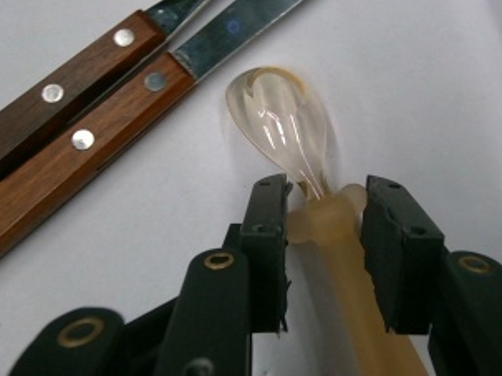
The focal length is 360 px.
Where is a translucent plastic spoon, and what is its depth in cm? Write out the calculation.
Location: (275, 110)
Edges: (292, 242), (361, 210)
Apparent size = sqrt((361 - 292)**2 + (242 - 210)**2) = 76 px
Physical size ~ 2.0 cm
Depth = focal length * physical size / apparent size = 360 * 2.0 / 76 = 9.5 cm
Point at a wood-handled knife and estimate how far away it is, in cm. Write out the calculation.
Location: (7, 181)
Edges: (66, 63), (132, 140)
Apparent size = sqrt((132 - 66)**2 + (140 - 63)**2) = 101 px
Physical size ~ 3.0 cm
Depth = focal length * physical size / apparent size = 360 * 3.0 / 101 = 10.7 cm
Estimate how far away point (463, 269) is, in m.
0.07
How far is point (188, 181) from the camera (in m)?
0.11
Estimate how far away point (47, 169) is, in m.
0.10
